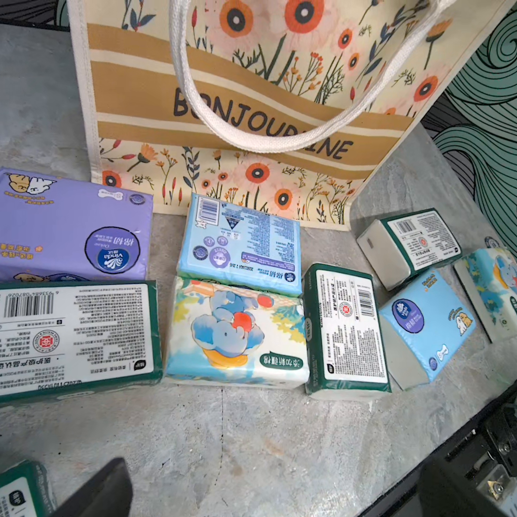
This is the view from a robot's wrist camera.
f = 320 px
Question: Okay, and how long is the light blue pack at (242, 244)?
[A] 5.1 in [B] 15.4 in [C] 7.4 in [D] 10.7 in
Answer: [A]

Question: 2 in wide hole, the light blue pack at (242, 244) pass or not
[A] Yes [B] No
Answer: [B]

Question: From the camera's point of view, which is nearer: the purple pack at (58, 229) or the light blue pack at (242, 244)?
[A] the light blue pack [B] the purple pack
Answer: [B]

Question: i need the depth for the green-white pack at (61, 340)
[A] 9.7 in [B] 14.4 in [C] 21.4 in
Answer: [A]

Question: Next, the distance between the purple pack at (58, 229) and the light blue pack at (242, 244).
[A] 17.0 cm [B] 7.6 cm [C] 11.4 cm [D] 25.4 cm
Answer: [A]

